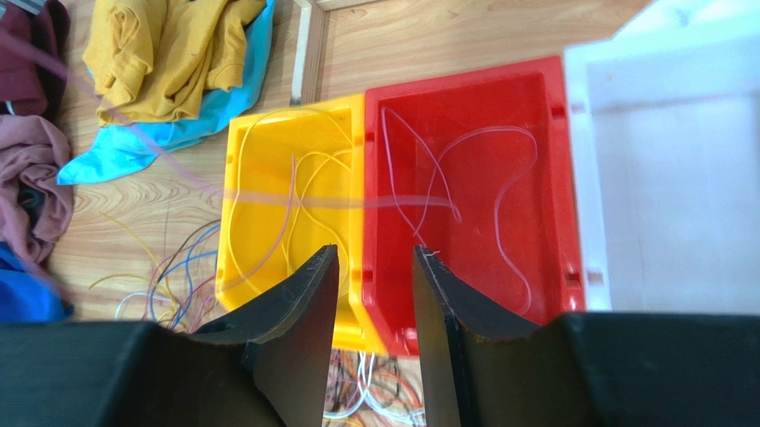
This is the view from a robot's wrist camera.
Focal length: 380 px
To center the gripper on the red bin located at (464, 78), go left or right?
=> right
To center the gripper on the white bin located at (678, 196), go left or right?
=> right
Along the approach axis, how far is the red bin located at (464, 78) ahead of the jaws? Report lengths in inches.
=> 5.1
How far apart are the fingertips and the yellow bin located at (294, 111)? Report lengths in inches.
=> 6.7
